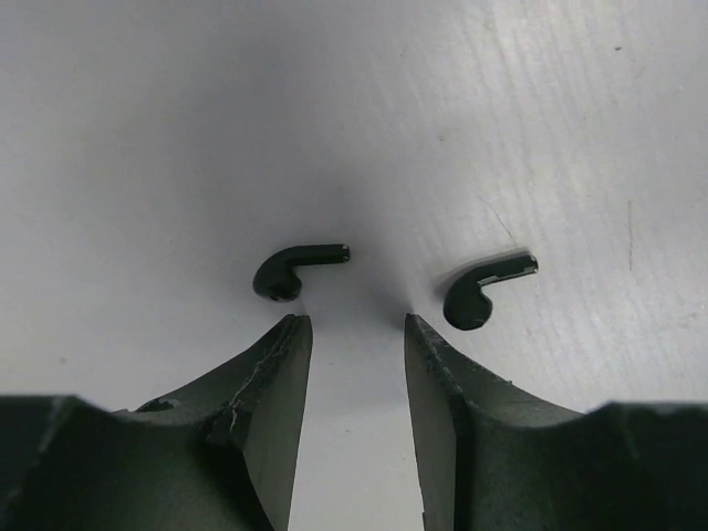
The distance from the camera to the point at 595,169 is 0.121 m.
The point at 304,243 sits 0.138 m from the camera.
The distance from the camera to the point at 537,58 is 0.108 m.
From the lens, the point at 53,116 is about 0.123 m away.
The point at 409,42 and the point at 304,243 sit about 0.065 m from each other.
